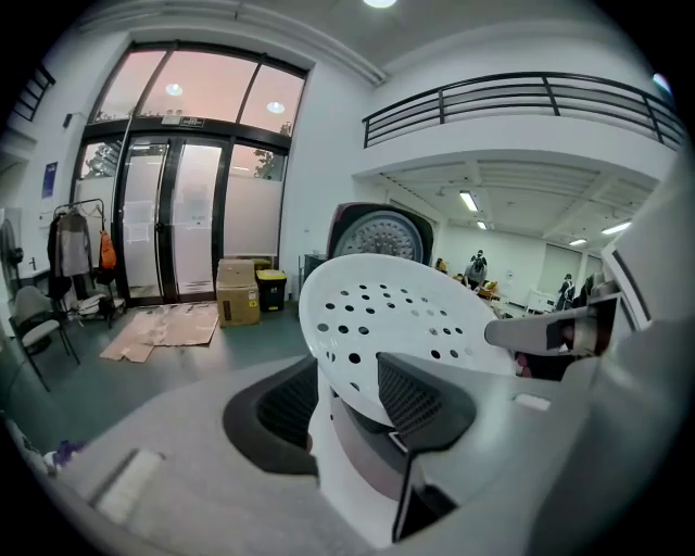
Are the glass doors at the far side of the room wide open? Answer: No, they're closed.
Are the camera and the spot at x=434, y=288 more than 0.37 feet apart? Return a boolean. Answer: true
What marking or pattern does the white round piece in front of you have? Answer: It is dotted with many small round holes.
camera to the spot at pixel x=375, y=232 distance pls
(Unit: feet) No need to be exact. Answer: It's roughly 1 foot from the lens.
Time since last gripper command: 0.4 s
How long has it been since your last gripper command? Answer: 0.4 seconds
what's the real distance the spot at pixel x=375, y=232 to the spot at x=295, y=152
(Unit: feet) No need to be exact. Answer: Looks like 9 feet.
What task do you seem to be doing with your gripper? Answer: You seem to be handling a white piece with holes in it, holding it at or between your black gripper fingers.
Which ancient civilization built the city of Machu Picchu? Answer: Machu Picchu was built by the Inca.
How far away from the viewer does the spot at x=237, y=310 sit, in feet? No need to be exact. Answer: It's roughly 5 feet from the lens.
